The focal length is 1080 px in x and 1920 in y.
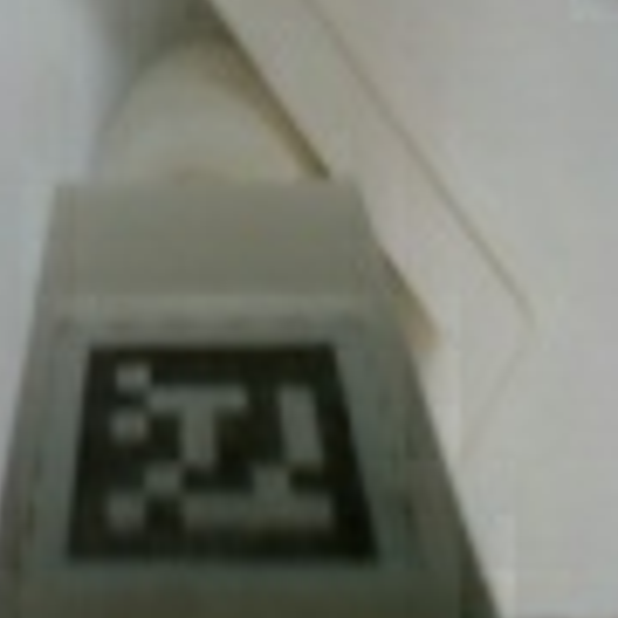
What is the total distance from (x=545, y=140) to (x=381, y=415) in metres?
0.048

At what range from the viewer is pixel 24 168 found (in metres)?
0.145

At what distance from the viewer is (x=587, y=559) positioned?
5.11 inches

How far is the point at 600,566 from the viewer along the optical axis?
13.0cm

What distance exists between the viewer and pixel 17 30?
0.464 feet

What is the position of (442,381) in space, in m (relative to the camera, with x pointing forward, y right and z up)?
(0.125, 0.015, -0.004)

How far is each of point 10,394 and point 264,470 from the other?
0.085 m

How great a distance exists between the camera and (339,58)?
0.388 feet

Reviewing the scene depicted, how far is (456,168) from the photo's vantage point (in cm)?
12.1

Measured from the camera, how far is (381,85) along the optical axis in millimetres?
119

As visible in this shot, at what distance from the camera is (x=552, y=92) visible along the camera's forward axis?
0.395ft

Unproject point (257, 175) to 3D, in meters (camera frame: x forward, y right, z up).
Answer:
(0.121, -0.006, 0.008)

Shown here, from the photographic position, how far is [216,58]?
0.437 ft

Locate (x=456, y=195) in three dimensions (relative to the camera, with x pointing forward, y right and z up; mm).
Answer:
(122, 16, 7)
